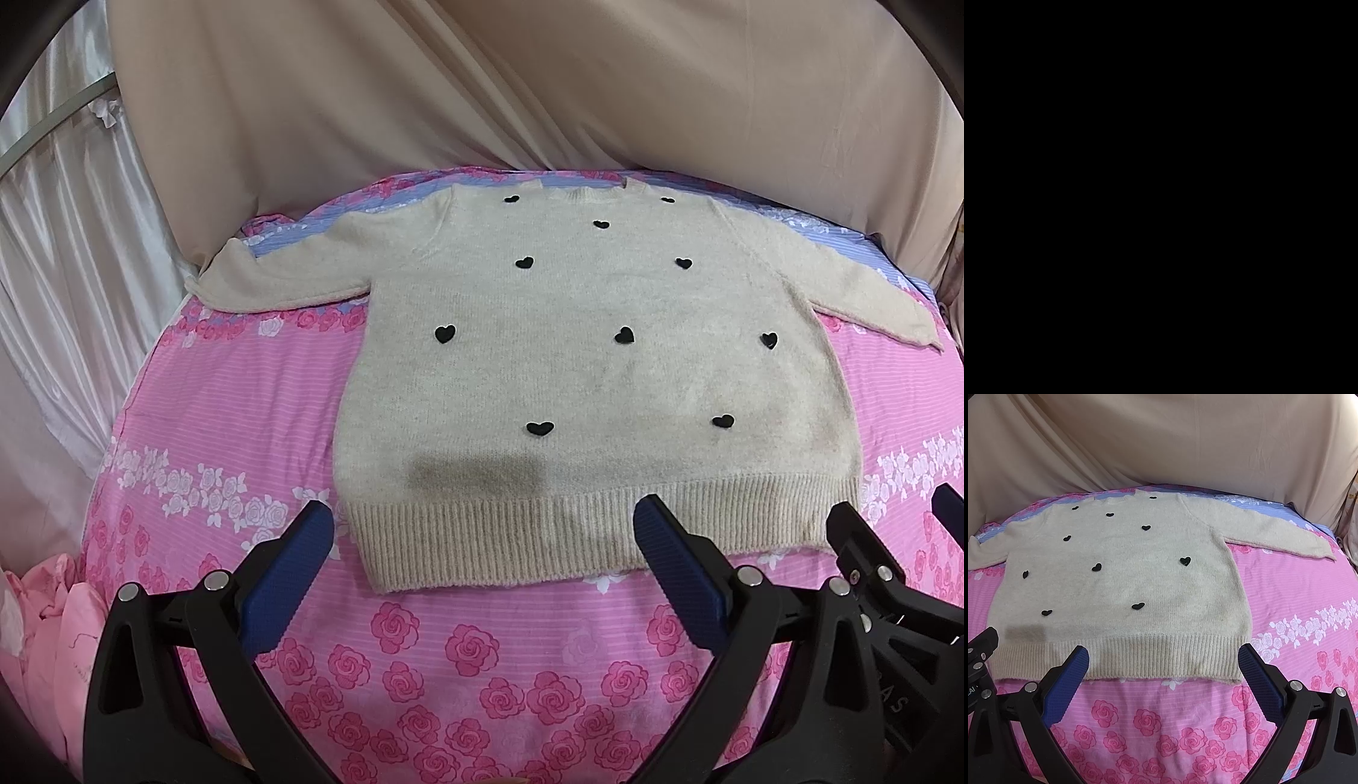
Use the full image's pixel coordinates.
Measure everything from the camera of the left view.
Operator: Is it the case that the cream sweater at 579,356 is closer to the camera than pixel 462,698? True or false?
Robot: false
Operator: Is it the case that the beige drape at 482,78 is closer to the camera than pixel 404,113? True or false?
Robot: true
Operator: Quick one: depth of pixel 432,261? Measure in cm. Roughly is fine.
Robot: Estimated at 37 cm.
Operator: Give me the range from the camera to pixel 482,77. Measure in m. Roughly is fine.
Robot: That's 0.37 m.
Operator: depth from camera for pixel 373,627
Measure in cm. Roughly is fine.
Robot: About 22 cm from the camera.
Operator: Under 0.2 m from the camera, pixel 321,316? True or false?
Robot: false
